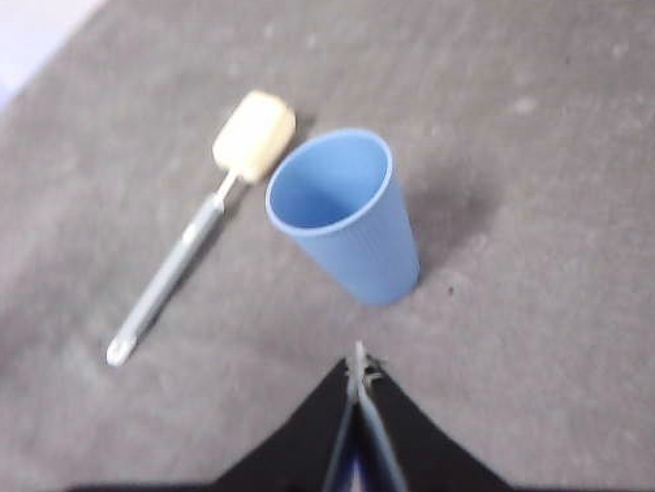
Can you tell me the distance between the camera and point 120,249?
571 mm

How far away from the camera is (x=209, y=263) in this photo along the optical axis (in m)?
0.514

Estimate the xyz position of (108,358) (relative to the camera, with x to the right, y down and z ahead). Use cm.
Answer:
(-17.8, 9.2, 48.8)

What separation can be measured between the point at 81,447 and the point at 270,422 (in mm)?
157

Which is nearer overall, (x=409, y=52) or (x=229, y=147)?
(x=229, y=147)

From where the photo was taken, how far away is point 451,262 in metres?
0.414

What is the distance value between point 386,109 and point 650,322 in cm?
29.9

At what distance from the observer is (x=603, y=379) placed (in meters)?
0.326

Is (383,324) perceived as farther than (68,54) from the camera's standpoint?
No

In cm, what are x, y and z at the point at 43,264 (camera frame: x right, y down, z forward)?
(-28.2, 1.9, 60.4)

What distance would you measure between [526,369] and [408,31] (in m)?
0.385

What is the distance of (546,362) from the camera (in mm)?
345

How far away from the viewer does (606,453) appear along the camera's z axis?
303mm

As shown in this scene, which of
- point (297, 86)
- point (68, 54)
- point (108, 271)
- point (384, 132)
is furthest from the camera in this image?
point (68, 54)

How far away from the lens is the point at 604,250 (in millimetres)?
372

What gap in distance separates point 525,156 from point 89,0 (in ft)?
3.013

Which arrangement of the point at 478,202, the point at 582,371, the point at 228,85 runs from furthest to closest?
the point at 228,85 > the point at 478,202 > the point at 582,371

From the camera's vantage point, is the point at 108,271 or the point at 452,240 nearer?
the point at 452,240

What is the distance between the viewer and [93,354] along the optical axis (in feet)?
1.642

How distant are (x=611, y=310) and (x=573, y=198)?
0.092m

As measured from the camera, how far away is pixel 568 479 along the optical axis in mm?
303

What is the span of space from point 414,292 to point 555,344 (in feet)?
0.335

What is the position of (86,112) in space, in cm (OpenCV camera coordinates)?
(-30.2, -16.8, 76.5)
